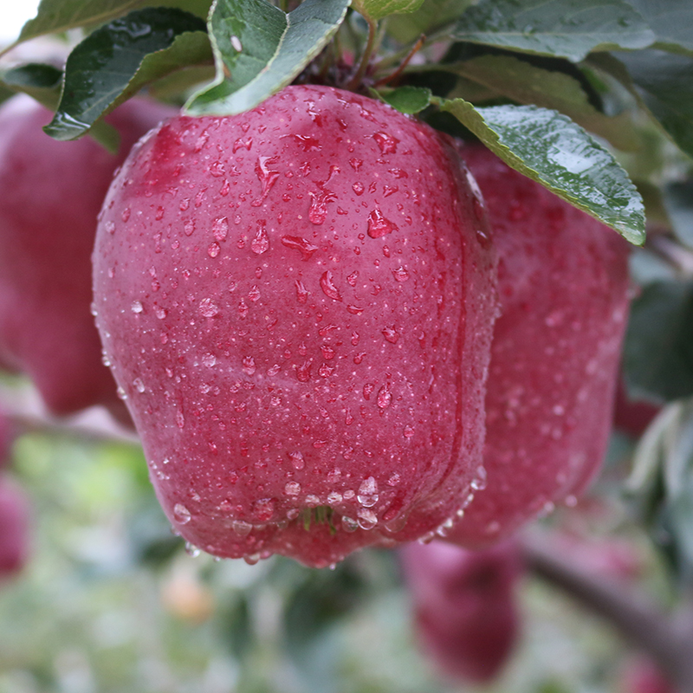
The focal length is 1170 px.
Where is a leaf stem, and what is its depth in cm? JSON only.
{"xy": [365, 55], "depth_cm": 22.0}
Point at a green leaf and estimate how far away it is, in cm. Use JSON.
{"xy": [559, 159], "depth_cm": 19.8}
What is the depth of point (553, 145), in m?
0.202
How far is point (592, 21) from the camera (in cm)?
22.3
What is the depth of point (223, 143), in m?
0.201
